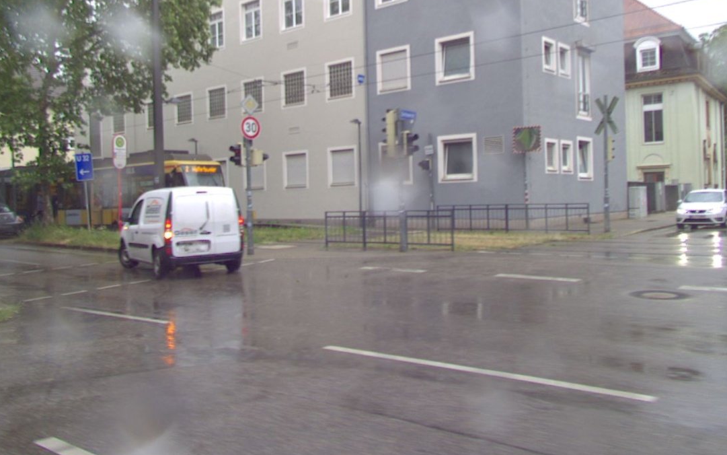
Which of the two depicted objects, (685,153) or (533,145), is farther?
(685,153)

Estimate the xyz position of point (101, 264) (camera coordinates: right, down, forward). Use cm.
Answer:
(-862, 120, 2190)

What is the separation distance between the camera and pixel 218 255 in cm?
1293

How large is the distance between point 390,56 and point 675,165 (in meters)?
29.7

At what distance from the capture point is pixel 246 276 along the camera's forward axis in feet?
42.7

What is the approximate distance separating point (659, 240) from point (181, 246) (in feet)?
41.2

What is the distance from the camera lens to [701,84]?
5023 centimetres

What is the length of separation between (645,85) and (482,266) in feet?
139

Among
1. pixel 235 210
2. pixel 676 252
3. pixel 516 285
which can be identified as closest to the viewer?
pixel 516 285

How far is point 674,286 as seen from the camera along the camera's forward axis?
10.1 meters

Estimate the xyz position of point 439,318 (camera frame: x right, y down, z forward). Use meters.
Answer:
(3.00, 3.45, 26.85)

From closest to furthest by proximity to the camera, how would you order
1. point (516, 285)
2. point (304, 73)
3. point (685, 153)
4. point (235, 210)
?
point (516, 285), point (235, 210), point (304, 73), point (685, 153)

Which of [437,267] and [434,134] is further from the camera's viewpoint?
[434,134]

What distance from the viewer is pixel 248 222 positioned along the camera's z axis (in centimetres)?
1345

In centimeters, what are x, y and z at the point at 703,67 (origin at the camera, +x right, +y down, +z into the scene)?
(2695, -1234, 5361)

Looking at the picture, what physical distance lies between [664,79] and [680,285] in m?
43.3

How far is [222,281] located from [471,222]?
1492 cm

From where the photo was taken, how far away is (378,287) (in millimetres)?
10966

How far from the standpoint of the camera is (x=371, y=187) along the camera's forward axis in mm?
28977

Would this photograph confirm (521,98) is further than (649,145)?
No

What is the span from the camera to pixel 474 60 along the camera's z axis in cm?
2545

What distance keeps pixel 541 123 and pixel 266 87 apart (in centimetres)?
1416

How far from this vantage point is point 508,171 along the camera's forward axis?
24757 millimetres
